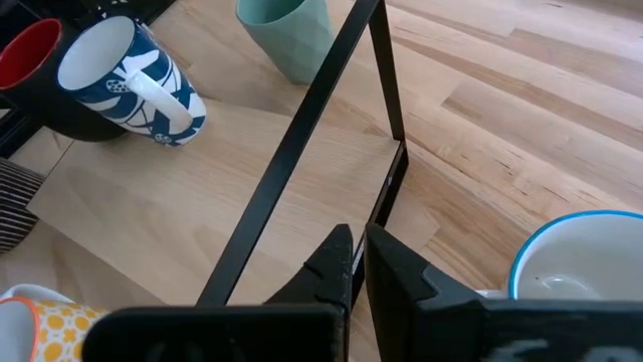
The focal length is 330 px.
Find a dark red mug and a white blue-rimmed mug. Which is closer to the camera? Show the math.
Dark red mug: pixel (32, 54), depth ≈ 33.8 cm
White blue-rimmed mug: pixel (122, 76), depth ≈ 25.9 cm
Comparison: 25.9 < 33.8
Answer: white blue-rimmed mug
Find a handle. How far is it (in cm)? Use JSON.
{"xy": [142, 84], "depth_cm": 27.3}
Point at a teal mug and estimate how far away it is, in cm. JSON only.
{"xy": [286, 24], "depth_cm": 30.3}
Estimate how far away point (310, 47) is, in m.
0.34
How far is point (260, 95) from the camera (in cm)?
40.6
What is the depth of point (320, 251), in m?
0.08
